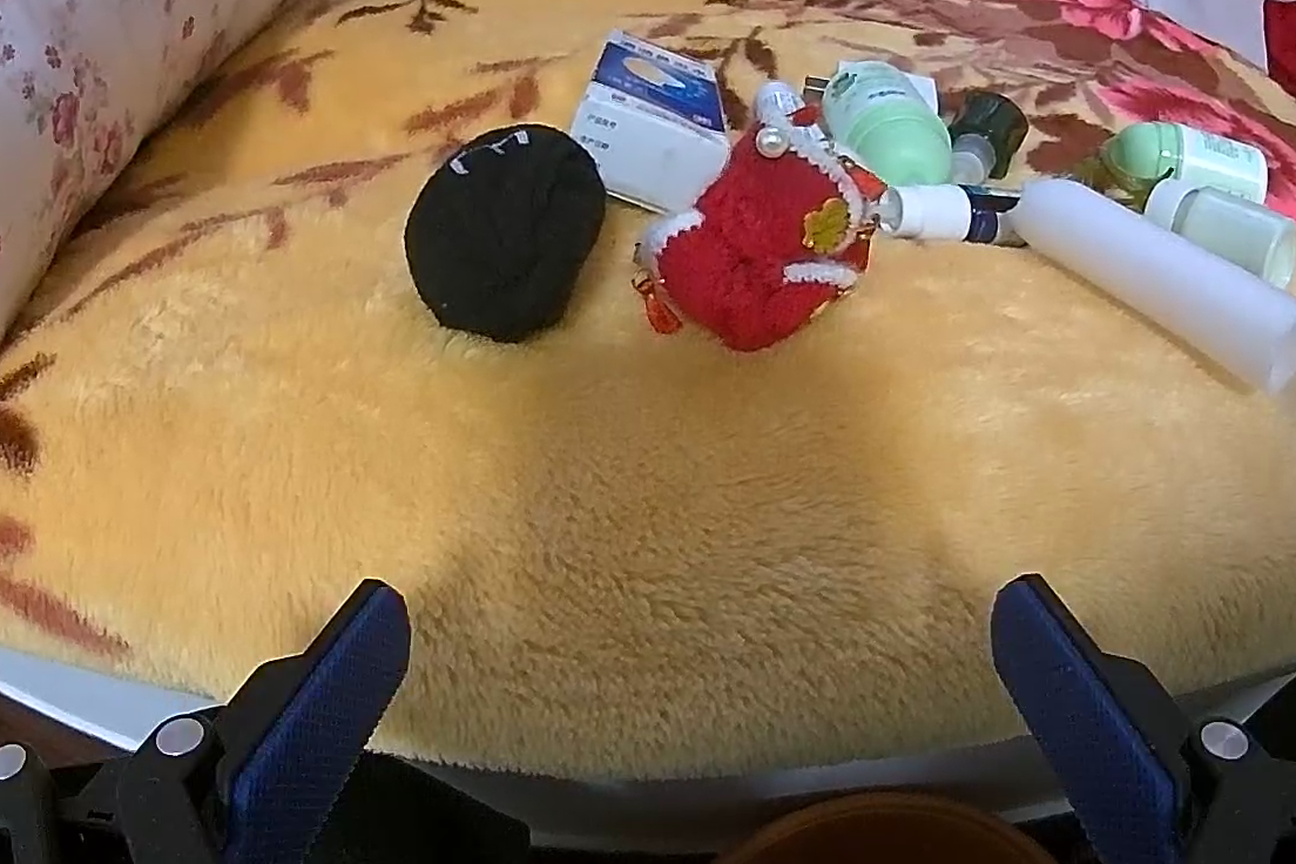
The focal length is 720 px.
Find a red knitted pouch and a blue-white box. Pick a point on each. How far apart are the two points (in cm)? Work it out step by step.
Red knitted pouch: pixel (763, 250), depth ≈ 17.8 cm
Blue-white box: pixel (657, 115), depth ≈ 21.9 cm
Gap across the image ≈ 6.1 cm
Depth gap = 21.9 - 17.8 = 4.1 cm
Total distance = √(gap across the image² + depth gap²) = √(6.1² + 4.1²) = 7.3 cm
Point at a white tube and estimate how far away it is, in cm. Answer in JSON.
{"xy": [1162, 268], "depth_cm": 18.5}
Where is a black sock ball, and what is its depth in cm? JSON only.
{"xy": [507, 247], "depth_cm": 16.9}
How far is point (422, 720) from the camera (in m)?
0.142
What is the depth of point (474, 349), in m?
0.181
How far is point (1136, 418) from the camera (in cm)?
16.8
